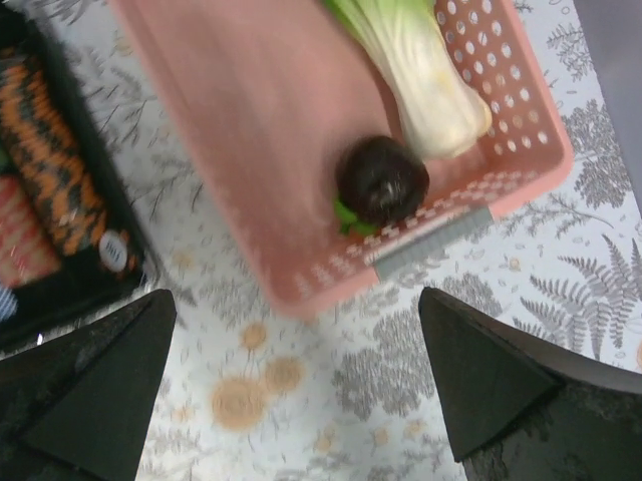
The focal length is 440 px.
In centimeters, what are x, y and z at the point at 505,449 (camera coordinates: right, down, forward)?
(3.8, 4.4, 9.1)

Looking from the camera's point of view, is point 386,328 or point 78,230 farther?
point 386,328

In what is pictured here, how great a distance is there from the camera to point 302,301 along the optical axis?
258 mm

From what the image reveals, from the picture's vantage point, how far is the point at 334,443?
35.1cm

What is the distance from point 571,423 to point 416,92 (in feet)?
0.831

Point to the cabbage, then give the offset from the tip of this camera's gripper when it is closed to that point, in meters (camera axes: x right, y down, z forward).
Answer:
(415, 71), offset (0.070, -0.129, 0.135)

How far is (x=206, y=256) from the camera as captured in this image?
0.326 meters

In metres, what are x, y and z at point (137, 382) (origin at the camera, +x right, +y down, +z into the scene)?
(-0.050, 0.039, 0.115)

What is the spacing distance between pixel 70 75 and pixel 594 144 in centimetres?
40.8

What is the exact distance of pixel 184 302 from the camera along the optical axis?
325 mm

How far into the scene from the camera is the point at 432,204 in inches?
12.88

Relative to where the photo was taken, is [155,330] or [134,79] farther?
[134,79]

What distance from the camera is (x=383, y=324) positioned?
35.1cm

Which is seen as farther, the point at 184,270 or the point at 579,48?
the point at 579,48

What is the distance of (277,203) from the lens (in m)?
0.329

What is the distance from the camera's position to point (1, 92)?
0.260 m

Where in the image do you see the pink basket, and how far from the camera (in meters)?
(511, 190), 0.274 meters

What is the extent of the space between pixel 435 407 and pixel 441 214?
0.170 m

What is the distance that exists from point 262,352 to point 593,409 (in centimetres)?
29.3
